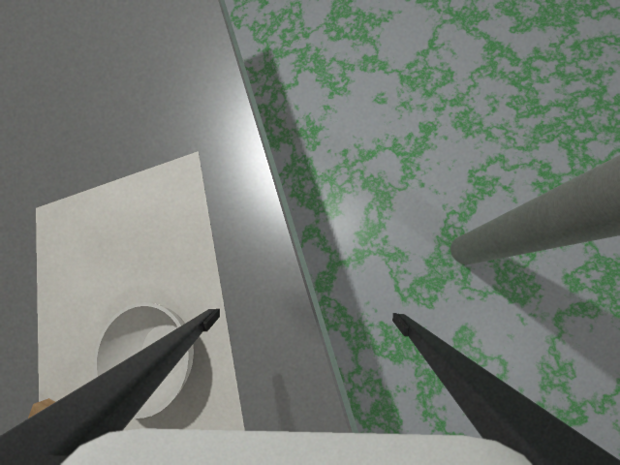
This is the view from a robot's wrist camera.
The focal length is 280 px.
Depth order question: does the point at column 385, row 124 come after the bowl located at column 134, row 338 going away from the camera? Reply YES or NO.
YES.
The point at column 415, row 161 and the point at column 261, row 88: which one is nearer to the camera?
The point at column 415, row 161.
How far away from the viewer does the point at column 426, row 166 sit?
About 928 millimeters.
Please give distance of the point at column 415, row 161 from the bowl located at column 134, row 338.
About 923 millimeters.
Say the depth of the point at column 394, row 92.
About 998 millimeters.
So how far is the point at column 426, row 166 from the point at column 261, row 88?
About 712 millimeters.
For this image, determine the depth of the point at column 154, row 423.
About 244 millimeters.
